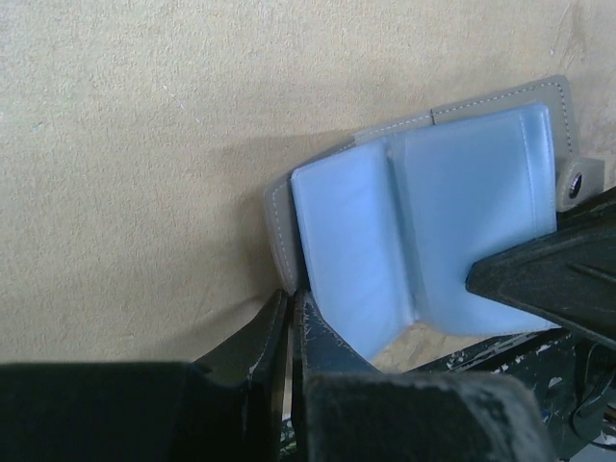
For this image, determine the depth of point [595, 298]. I need it in centimetres.

It's 13.6 centimeters away.

Point [127, 30] nearer to the lens than point [578, 88]?

Yep.

I want to know how far point [33, 155] is from the camera. I need it in centimetres.

That's 11.4 centimeters.

how far away is point [583, 217] from the camera in this shot
I need it in centimetres.

Close to 13.7 centimeters.

Am I right that point [591, 429] is closer to the camera than point [423, 230], or not?

Nope.

How far is point [591, 429] away from point [127, 30]? I need it in centimetres.

Straight line: 44.2 centimeters.

